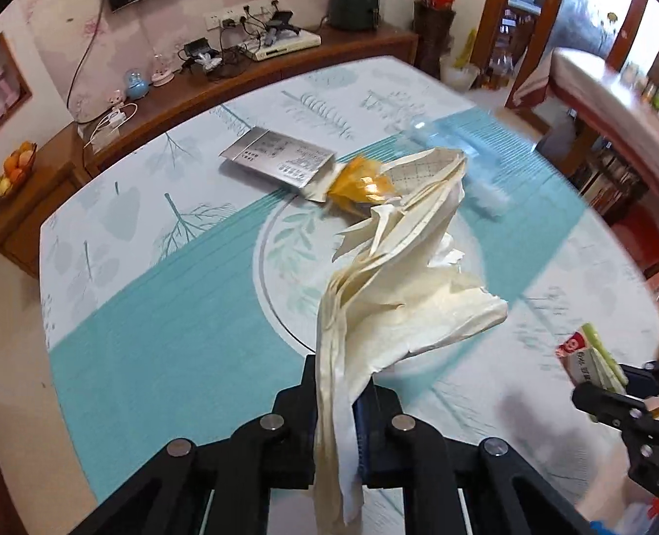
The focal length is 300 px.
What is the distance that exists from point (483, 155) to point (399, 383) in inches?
10.46

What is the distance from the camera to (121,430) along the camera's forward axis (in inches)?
7.12

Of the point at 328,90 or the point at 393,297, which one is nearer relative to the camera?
the point at 393,297

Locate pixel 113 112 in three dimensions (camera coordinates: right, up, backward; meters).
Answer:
(-0.936, 0.698, -0.931)

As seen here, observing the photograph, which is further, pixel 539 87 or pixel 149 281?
pixel 539 87

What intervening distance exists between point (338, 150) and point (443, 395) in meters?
0.269

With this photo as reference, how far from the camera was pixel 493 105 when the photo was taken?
1589 millimetres

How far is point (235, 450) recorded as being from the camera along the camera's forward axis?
0.062 meters

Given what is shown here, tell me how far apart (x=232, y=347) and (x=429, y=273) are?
0.167 metres

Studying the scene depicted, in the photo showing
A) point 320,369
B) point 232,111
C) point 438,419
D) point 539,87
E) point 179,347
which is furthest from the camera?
point 539,87

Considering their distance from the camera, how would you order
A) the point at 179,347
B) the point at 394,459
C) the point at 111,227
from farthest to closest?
the point at 111,227 > the point at 179,347 > the point at 394,459

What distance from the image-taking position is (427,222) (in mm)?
106

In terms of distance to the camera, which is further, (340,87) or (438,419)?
(340,87)

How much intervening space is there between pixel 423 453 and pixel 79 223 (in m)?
0.423

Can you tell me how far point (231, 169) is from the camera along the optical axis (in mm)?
310

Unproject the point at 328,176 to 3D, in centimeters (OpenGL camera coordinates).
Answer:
(-0.1, 9.2, -29.2)

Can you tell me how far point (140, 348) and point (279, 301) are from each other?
13.2cm

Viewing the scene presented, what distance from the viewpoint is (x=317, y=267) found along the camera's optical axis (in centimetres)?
25.2

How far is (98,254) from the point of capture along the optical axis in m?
0.261

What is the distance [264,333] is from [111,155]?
43.69 inches

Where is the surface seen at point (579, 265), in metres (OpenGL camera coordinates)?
(0.285, 0.009, -0.256)

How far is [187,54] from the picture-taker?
96.4 centimetres

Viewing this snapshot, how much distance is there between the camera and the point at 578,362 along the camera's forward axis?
12.7 centimetres
